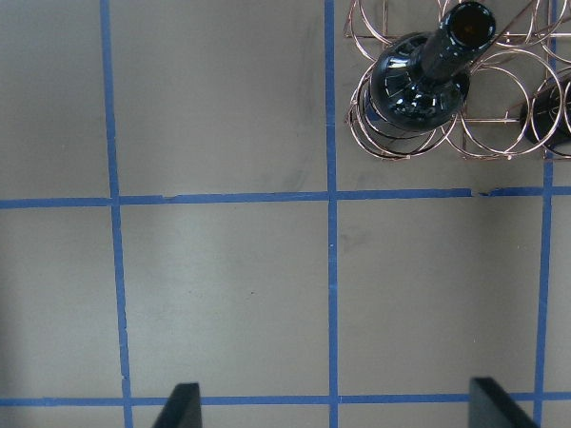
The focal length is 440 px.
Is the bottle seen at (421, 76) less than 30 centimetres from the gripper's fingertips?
Yes.
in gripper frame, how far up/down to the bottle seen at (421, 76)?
Up: 14.5 centimetres.
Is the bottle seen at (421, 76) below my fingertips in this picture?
No.
